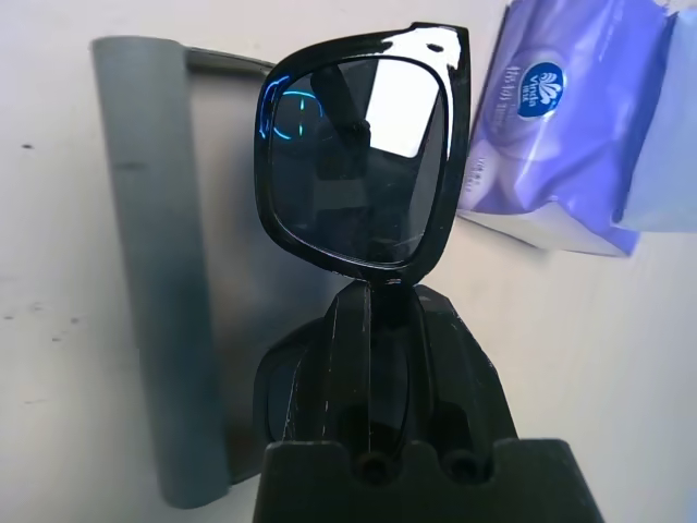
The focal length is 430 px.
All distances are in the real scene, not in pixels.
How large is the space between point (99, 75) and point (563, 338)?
35.9 centimetres

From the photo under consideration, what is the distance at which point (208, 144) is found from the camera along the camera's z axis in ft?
0.477

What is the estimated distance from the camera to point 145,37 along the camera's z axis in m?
0.110

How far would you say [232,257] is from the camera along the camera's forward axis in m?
0.160

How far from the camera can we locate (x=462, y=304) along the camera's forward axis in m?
0.257

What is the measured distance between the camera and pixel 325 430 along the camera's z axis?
74mm

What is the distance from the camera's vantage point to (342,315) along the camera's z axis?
0.104 m

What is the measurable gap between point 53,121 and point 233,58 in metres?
0.056

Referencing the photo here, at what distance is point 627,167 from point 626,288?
0.258m

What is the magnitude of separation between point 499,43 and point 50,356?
25.0 cm

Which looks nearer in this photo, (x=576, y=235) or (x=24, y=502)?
(x=24, y=502)

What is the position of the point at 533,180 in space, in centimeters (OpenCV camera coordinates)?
(8.7, -3.7, 19.5)

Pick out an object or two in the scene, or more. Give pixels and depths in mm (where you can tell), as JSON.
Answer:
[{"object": "open grey-brown glasses case", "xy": [147, 272]}, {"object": "black sunglasses", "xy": [366, 151], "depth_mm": 108}]

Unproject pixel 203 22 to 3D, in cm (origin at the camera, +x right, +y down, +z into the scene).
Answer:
(-4.8, -8.0, 14.0)

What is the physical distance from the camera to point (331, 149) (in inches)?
4.29

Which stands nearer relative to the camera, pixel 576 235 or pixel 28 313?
pixel 28 313

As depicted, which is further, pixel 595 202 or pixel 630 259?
pixel 630 259

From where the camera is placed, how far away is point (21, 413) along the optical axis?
132 millimetres
